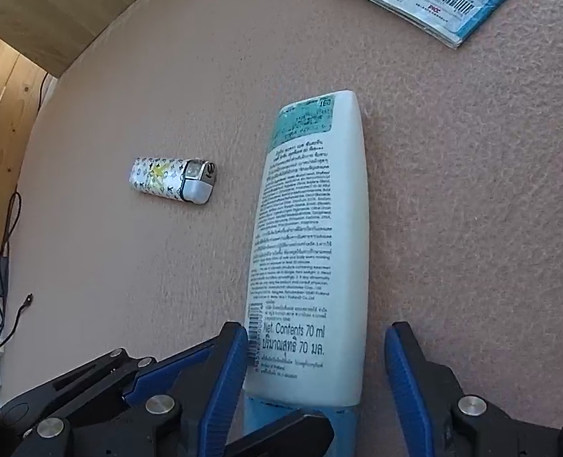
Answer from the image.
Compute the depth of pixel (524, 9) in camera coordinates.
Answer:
11.0 centimeters
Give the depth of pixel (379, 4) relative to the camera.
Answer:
14.8 centimeters
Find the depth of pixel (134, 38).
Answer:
35.2 centimeters
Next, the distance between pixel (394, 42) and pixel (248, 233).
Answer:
10.8 centimeters
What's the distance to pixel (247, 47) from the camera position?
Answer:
21.1 centimeters
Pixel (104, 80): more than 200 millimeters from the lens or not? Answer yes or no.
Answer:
Yes
